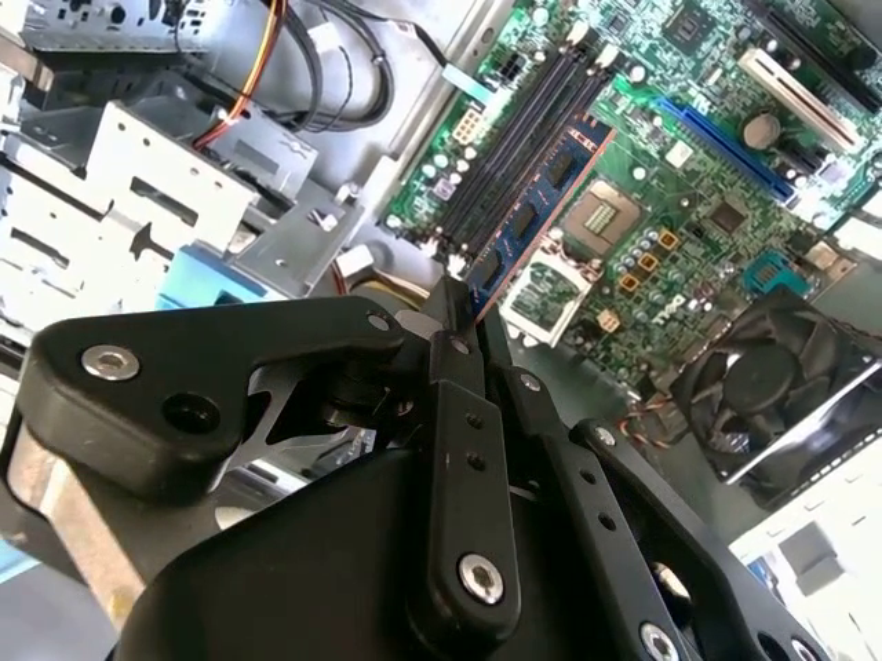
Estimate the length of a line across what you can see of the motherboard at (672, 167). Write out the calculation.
True size ≈ 24.9 cm
Endpoints: (489, 52), (841, 274)
Size in the image = √((841 - 489)² + (274 - 52)²) = 416 px
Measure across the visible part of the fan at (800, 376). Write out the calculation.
True size ≈ 9.2 cm
Endpoints: (704, 451), (853, 336)
Size in the image = √((853 - 704)² + (451 - 336)²) = 188 px
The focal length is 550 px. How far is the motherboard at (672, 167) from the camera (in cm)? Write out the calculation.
Depth = focal length × true size / size in the image = 550 × 24.9 / 416 = 32.9 cm
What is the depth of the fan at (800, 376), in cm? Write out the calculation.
Depth = focal length × true size / size in the image = 550 × 9.2 / 188 = 26.9 cm
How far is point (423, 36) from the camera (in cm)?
31.1
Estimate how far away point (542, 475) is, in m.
0.10
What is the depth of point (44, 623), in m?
0.37
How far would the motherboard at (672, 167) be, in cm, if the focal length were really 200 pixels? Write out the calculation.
Depth = focal length × true size / size in the image = 200 × 24.9 / 416 = 12.0 cm
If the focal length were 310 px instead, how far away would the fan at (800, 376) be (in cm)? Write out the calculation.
Depth = focal length × true size / size in the image = 310 × 9.2 / 188 = 15.2 cm
